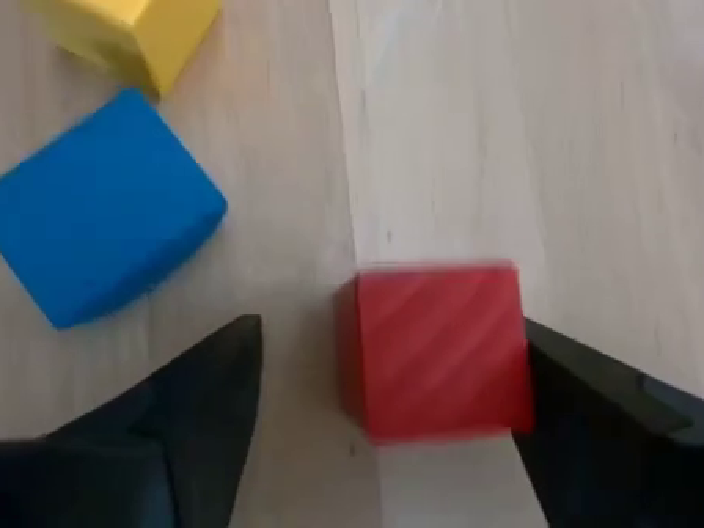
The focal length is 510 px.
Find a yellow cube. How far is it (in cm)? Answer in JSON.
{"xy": [128, 11], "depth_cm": 9.0}
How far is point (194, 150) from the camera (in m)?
0.118
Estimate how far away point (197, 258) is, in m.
0.113
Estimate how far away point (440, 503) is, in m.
0.110
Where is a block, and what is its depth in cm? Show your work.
Pixel: (96, 216)
Edge pixels: (17, 274), (184, 151)
Size in pixels = √((184 - 17)² + (274 - 151)²) = 207 px
Physical size ≈ 3.6 cm
Distance = focal length × physical size / size in pixels = 510 × 3.6 / 207 = 8.9 cm
